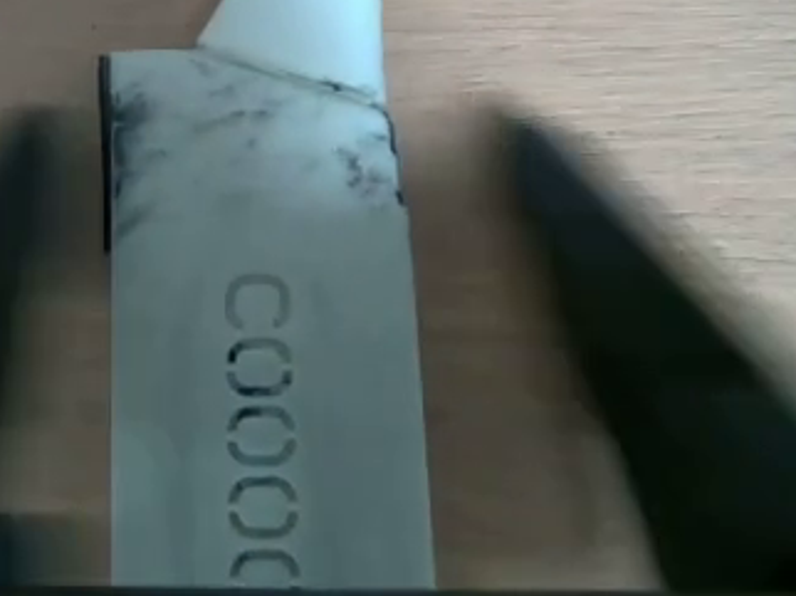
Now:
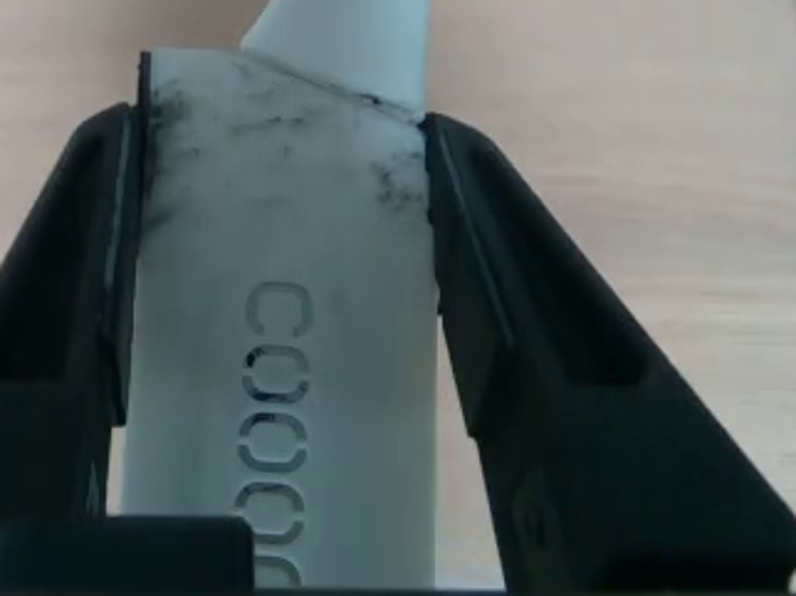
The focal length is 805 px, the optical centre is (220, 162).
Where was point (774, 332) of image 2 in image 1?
out of view
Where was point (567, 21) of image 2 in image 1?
out of view
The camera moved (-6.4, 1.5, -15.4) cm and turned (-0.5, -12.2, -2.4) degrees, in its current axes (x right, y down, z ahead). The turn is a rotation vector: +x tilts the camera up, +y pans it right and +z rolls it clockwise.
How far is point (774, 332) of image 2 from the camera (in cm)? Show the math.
In image 1: out of view, so can't triangulate
Depth ≈ 24.9 cm
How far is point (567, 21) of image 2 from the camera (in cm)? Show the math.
In image 1: out of view, so can't triangulate
Depth ≈ 29.4 cm
